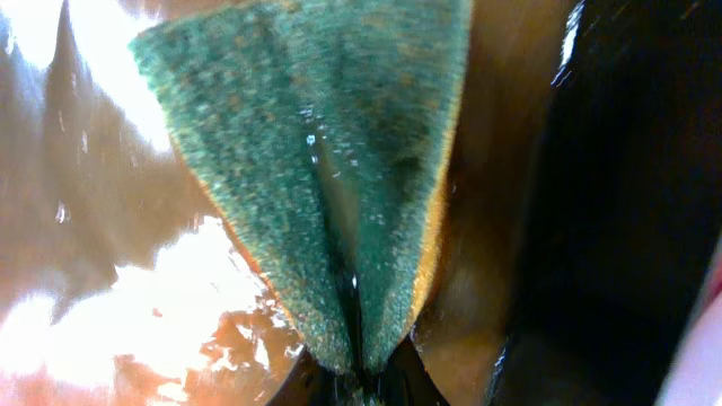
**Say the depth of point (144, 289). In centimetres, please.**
9 cm

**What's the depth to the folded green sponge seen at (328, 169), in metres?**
0.09 m

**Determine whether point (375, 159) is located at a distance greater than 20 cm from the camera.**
no

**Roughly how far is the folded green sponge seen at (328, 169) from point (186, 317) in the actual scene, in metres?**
0.05 m

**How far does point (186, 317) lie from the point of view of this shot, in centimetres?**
10 cm

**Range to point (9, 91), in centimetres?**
8 cm

